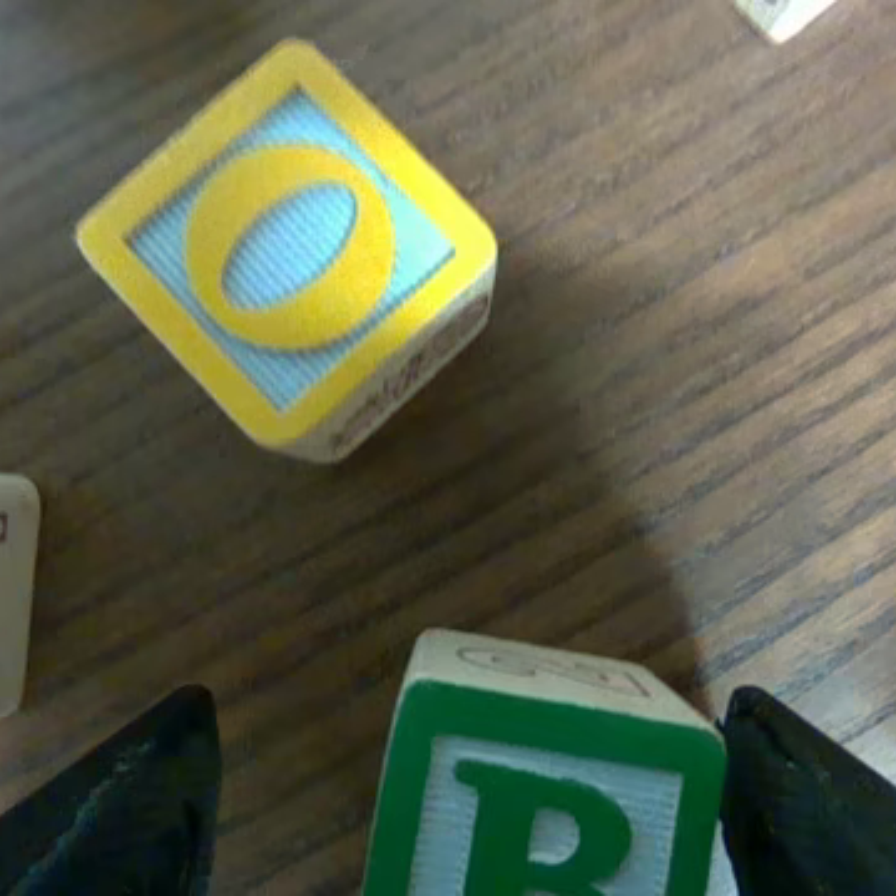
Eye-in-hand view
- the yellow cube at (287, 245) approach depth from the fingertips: 6 mm
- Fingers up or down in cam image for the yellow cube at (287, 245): up
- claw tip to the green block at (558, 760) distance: 26 mm
